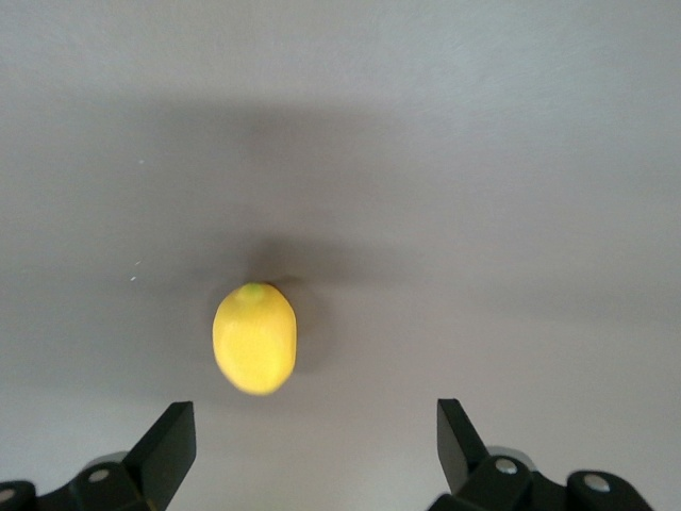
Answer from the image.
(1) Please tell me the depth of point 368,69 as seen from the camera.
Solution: I'd estimate 10.7 in.
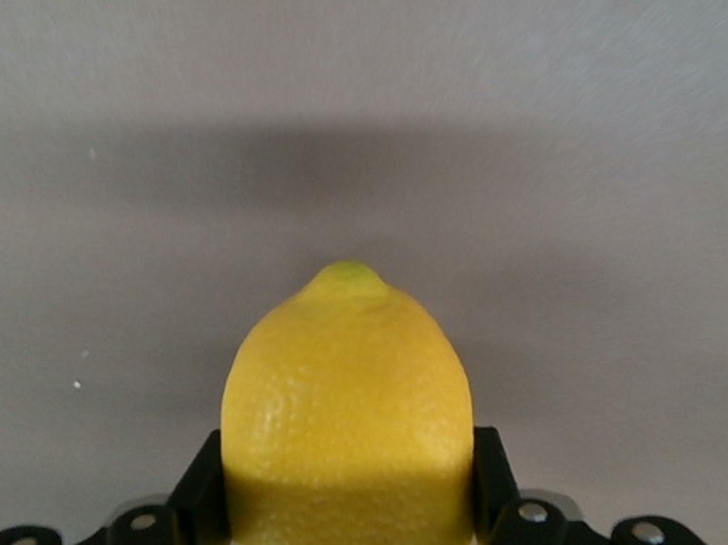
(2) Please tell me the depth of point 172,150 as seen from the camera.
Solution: I'd estimate 9.1 in.
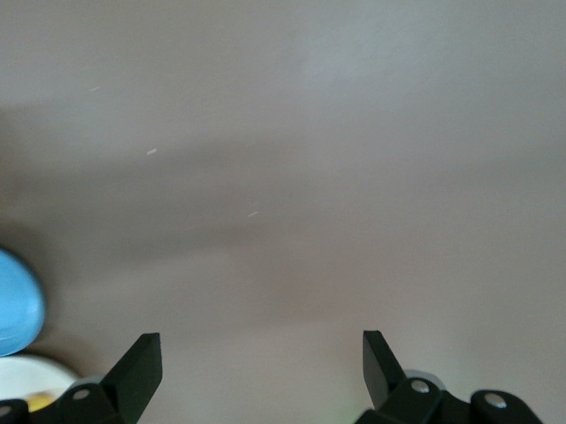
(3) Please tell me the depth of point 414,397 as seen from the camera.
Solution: I'd estimate 3.9 in.
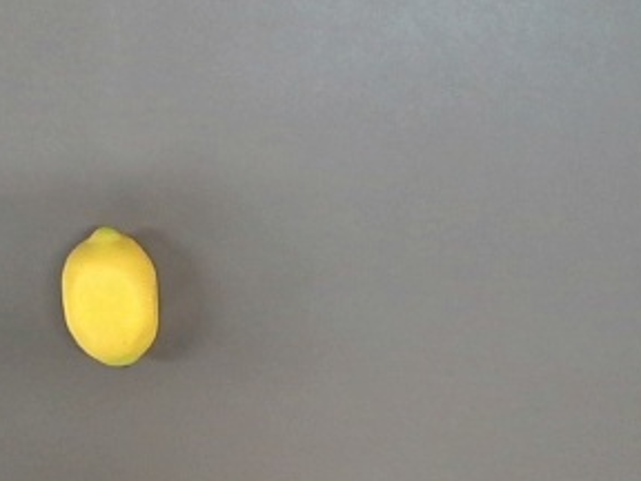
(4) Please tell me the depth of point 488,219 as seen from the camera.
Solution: I'd estimate 23.3 in.
